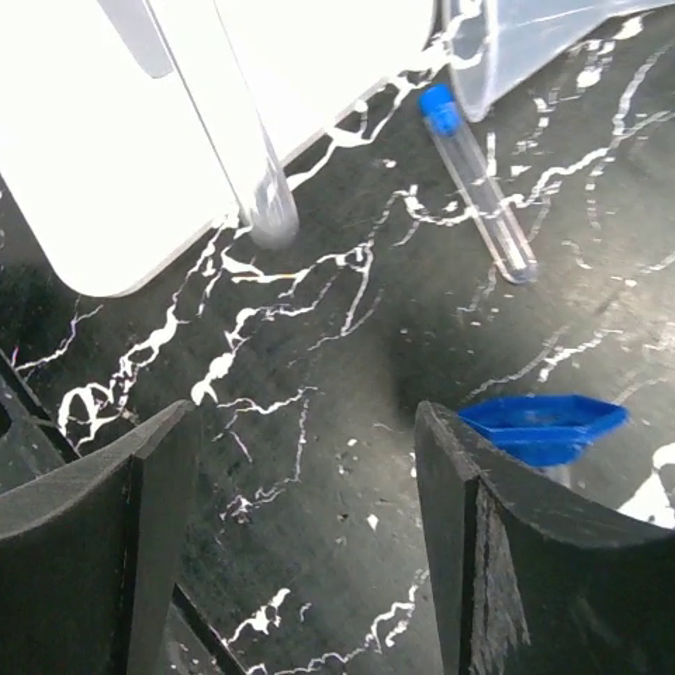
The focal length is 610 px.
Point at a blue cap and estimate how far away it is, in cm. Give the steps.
Pixel: (436, 101)
Edges: (429, 88), (452, 134)
Size in the image = sqrt((452 - 429)^2 + (134 - 88)^2) = 51 px
Real size: about 2.0 cm
Distance from the camera = focal length * real size / size in the image = 610 * 2.0 / 51 = 23.9 cm
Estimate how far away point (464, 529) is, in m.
0.096
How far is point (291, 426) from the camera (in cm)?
27.1
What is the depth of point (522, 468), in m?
0.097
